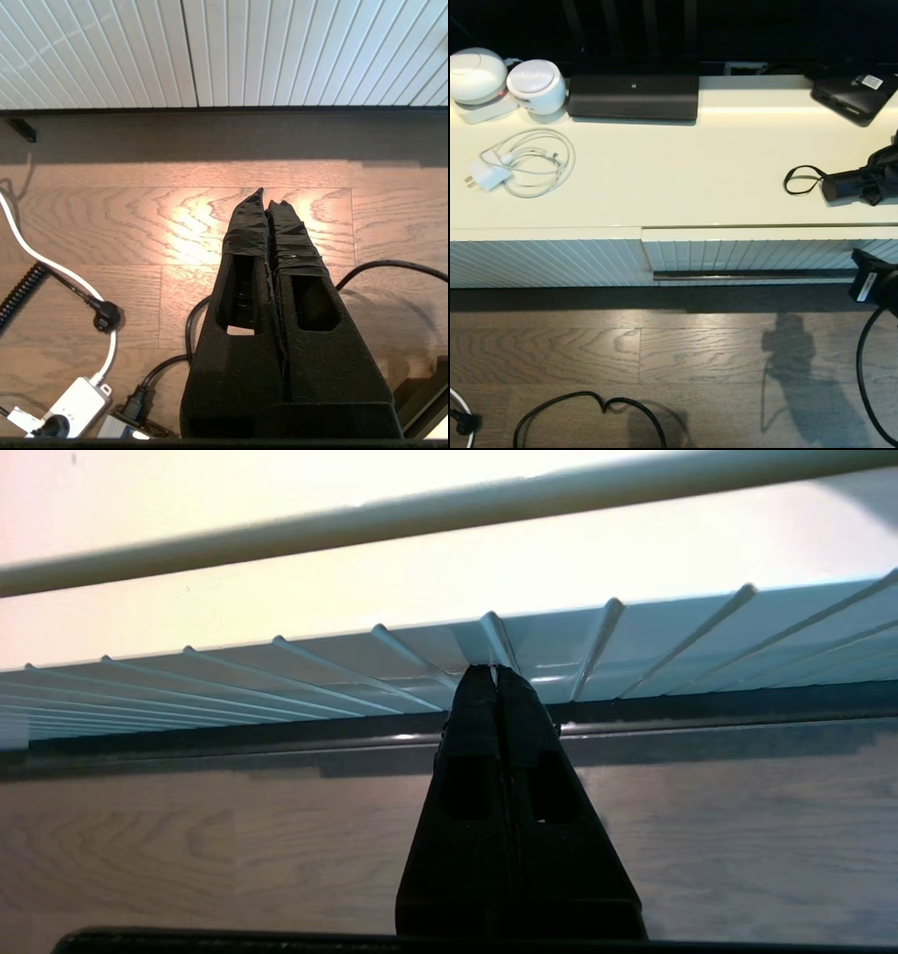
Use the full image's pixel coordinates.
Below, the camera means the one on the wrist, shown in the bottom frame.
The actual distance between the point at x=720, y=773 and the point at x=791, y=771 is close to 6.5cm.
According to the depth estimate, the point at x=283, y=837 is 54.6cm from the camera.
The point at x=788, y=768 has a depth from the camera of 44.2cm.
